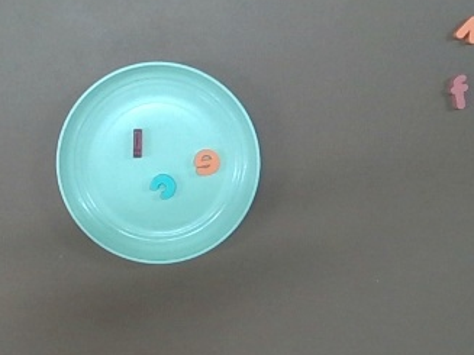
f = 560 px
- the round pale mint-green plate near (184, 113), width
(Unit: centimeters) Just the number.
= 19.7
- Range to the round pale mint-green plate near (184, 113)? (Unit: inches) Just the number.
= 21.8
